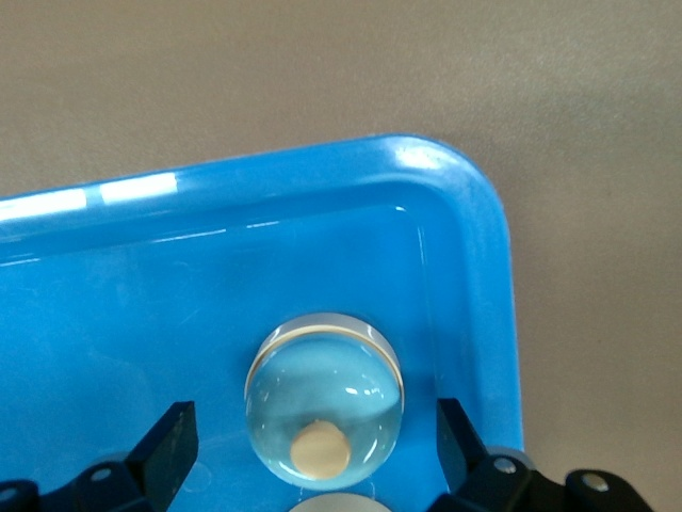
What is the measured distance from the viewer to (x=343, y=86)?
153 millimetres

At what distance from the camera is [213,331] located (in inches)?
6.73

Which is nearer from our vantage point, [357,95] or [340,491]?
[357,95]

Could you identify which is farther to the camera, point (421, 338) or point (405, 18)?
point (421, 338)

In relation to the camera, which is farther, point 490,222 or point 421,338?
point 421,338

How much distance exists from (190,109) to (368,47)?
71 millimetres

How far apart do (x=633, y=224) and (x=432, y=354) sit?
94 mm

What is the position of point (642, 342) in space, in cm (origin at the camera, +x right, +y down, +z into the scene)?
(12.5, 3.6, 17.1)

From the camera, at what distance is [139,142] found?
15.9 cm

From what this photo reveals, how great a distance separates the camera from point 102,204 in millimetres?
128

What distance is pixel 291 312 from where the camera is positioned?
169 mm

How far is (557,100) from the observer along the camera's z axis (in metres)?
0.152

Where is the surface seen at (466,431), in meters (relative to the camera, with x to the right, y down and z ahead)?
(0.037, 0.052, 0.124)

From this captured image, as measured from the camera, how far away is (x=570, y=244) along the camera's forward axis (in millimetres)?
163

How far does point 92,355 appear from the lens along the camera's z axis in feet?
0.570

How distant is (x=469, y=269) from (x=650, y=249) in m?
0.086

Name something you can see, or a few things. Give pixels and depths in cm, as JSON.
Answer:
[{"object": "tray floor", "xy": [128, 320], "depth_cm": 17.0}, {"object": "blue bell", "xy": [325, 400], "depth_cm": 13.9}]

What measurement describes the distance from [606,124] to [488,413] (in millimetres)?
116
